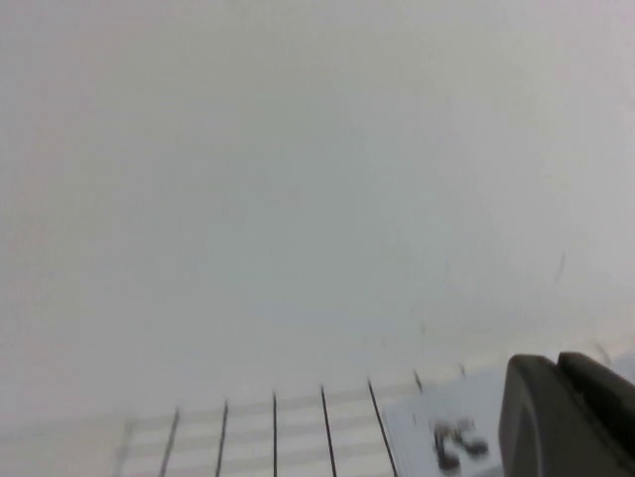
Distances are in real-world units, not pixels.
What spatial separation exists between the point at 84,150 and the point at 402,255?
315mm

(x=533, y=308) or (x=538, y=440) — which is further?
(x=533, y=308)

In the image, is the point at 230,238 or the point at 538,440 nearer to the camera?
the point at 538,440

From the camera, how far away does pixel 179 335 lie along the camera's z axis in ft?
1.99

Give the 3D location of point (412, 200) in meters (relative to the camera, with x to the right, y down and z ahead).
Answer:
(0.095, -0.045, 0.583)

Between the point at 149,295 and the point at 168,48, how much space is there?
23.3 centimetres

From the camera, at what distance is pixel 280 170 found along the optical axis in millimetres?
561

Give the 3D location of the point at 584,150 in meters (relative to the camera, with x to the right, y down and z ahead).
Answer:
(0.262, -0.093, 0.585)

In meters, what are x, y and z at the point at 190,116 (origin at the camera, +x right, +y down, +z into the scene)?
(-0.111, -0.117, 0.539)

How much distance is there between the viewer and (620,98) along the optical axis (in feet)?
1.87

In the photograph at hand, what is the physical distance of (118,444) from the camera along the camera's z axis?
0.58 meters

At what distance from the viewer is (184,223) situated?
0.57 metres

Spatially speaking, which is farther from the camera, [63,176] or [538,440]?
[63,176]

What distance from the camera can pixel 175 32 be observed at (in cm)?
51.7

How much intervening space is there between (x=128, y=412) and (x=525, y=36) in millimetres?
534

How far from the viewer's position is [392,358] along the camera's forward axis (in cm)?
63.7

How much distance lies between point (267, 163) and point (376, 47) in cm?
14.2

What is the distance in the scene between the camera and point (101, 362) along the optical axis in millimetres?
611

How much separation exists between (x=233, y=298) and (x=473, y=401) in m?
0.25

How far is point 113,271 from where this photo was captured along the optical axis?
1.904 ft

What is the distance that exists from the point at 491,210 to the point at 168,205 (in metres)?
0.31
